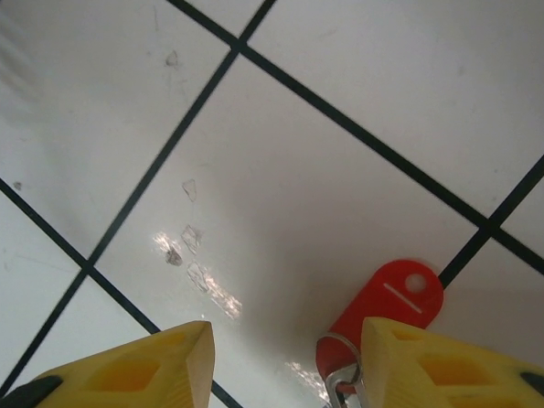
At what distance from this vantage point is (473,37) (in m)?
0.106

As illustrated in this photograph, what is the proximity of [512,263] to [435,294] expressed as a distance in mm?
24

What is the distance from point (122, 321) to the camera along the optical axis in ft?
0.447

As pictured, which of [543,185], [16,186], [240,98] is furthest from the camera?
[16,186]

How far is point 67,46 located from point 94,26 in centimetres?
1.4

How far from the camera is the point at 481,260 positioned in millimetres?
107

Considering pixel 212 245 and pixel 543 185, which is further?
pixel 212 245

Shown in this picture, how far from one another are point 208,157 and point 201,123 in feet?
0.040

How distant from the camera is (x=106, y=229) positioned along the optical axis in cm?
13.7

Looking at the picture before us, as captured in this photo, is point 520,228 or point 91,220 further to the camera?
point 91,220

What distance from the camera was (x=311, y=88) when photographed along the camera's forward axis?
0.118m

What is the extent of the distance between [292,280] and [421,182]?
0.052 metres

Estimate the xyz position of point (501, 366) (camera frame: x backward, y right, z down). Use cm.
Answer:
(-6.4, 4.2, 2.9)

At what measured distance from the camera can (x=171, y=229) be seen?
0.131 meters

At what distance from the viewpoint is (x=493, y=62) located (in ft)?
0.345

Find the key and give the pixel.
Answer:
[389,313]

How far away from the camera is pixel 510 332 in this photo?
0.105 meters

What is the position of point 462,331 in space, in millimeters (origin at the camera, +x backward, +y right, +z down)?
(-108, 58, 39)
